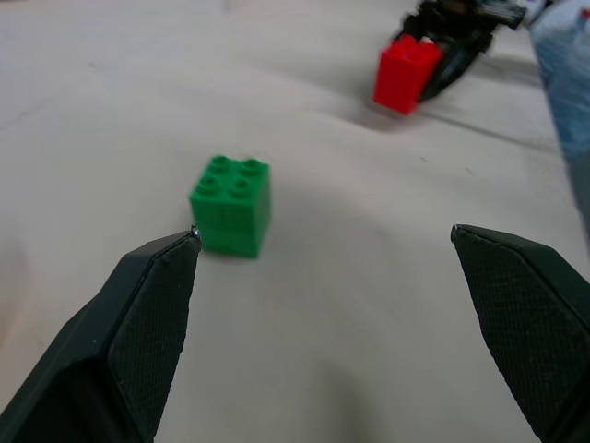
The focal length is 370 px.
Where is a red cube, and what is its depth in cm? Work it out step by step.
Position in the image: (406, 75)
Edge pixels: (379, 59), (426, 83)
Span in pixels = sqrt((426 - 379)^2 + (83 - 59)^2) = 53 px
True span ≈ 3.6 cm
Distance = focal length * true span / span in pixels = 370 * 3.6 / 53 = 25.1 cm
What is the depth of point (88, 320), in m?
0.060
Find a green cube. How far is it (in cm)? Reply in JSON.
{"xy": [231, 206], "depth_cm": 15.7}
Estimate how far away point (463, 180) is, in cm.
23.5
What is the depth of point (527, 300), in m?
0.070
